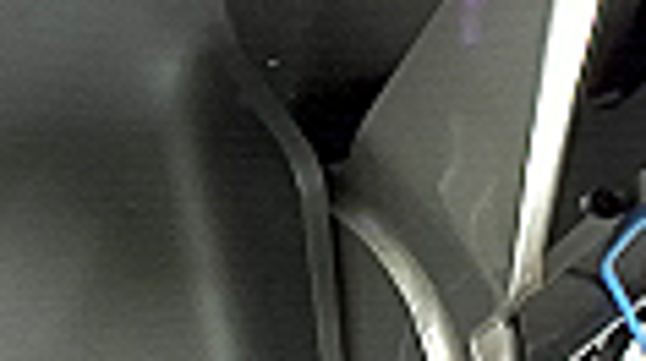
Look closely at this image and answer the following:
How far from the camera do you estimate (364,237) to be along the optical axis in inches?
6.60

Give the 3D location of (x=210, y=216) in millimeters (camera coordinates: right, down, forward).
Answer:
(-43, 14, 189)

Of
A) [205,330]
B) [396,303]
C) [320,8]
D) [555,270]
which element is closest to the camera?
[555,270]

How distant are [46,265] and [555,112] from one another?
165 millimetres

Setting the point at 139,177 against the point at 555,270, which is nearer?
the point at 555,270

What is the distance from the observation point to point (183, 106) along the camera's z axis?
0.598 ft

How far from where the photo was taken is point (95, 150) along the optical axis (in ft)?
0.559

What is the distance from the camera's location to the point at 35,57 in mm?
158

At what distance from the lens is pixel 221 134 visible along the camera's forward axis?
18.0 cm

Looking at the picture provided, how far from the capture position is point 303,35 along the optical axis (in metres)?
0.236

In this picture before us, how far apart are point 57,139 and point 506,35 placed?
14.1 cm

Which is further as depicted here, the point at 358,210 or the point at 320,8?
the point at 320,8

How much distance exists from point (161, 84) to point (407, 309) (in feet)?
0.384

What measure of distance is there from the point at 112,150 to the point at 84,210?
23 millimetres

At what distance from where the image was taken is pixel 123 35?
0.172 meters

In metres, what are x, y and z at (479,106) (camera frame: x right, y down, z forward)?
(0.043, -0.020, 0.137)

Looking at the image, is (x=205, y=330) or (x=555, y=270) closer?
(x=555, y=270)

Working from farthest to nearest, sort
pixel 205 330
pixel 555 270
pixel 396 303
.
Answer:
pixel 205 330 → pixel 396 303 → pixel 555 270

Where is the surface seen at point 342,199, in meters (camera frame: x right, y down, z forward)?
(0.007, 0.007, 0.179)

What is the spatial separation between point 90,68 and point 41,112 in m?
0.021

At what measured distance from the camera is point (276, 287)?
18.6 cm

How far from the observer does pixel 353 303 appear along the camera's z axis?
185mm

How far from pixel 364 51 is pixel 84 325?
0.179 m
